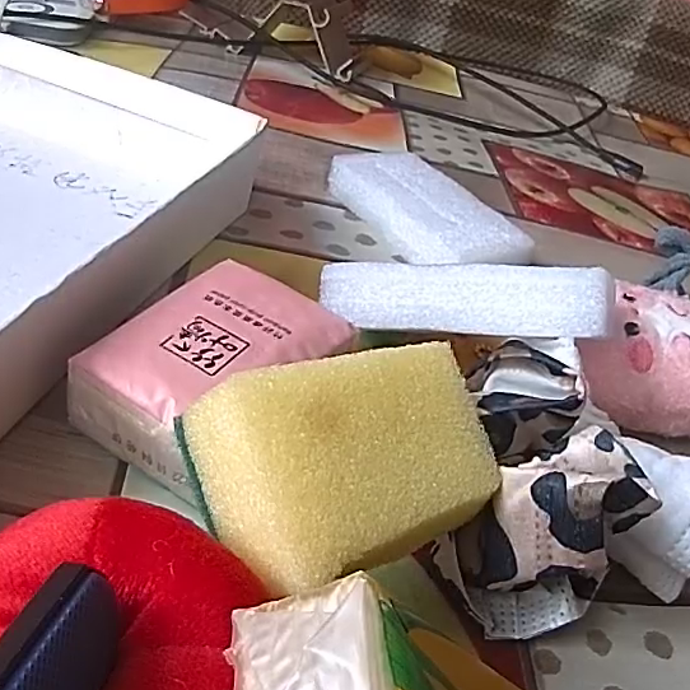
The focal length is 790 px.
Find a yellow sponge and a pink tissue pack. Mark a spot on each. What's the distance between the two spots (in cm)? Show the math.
Yellow sponge: pixel (345, 458), depth ≈ 14.6 cm
Pink tissue pack: pixel (196, 345), depth ≈ 19.5 cm
Difference across the image ≈ 5.0 cm
Depth difference = 19.5 − 14.6 = 4.9 cm
Straight-line distance = √(difference across the image² + depth difference²) = √(5.0² + 4.9²) = 7.0 cm
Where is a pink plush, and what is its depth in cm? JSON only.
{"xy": [675, 359], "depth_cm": 25.9}
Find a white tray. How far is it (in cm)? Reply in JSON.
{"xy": [148, 242], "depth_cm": 22.3}
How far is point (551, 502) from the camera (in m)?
0.165
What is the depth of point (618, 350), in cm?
25.8
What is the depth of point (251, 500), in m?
0.135
